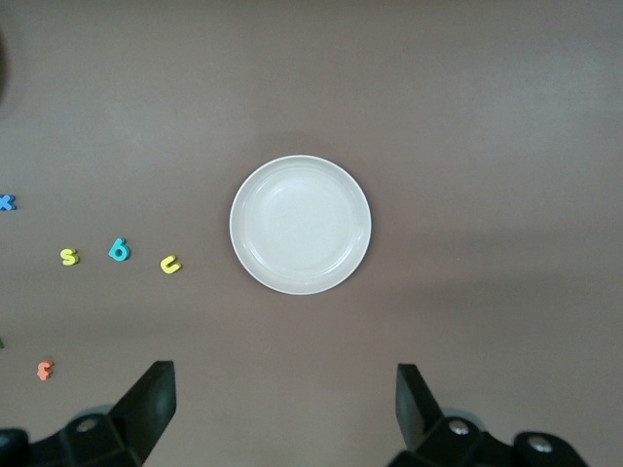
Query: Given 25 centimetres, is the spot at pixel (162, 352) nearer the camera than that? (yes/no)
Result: No.
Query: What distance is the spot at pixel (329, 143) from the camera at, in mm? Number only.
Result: 532
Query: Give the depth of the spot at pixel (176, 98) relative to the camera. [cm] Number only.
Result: 52
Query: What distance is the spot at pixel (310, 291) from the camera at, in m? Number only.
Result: 0.55
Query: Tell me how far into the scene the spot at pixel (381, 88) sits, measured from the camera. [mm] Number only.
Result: 518
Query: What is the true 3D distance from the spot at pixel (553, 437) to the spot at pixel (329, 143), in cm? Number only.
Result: 47
